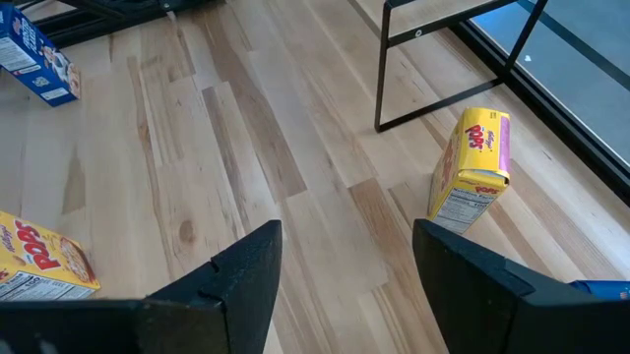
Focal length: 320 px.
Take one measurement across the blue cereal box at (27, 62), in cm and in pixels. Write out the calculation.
Physical size ~ 7.2 cm
Endpoints: (15, 75), (49, 41)
Apparent size = sqrt((49 - 15)**2 + (75 - 41)**2) = 48 px
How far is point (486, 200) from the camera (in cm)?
27.4
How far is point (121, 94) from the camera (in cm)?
50.5
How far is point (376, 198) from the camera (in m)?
0.386
